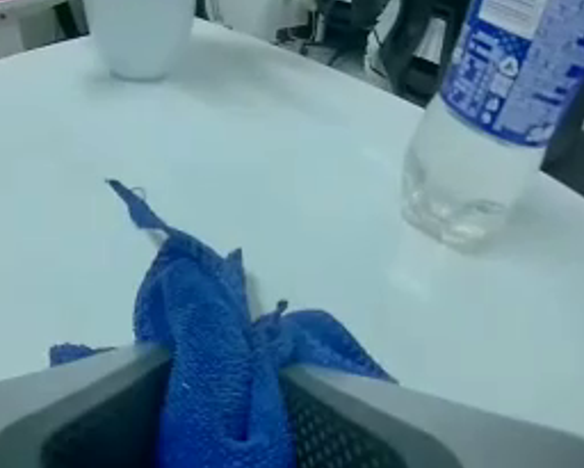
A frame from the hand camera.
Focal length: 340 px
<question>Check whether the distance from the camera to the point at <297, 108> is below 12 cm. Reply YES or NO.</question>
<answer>NO</answer>
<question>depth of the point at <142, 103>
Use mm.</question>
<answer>229 mm</answer>
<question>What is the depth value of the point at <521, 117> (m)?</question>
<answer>0.124 m</answer>
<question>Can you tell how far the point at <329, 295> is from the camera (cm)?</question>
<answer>14.9 cm</answer>
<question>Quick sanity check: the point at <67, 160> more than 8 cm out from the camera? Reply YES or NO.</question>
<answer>YES</answer>
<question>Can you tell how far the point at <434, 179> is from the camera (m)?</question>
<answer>0.164 m</answer>
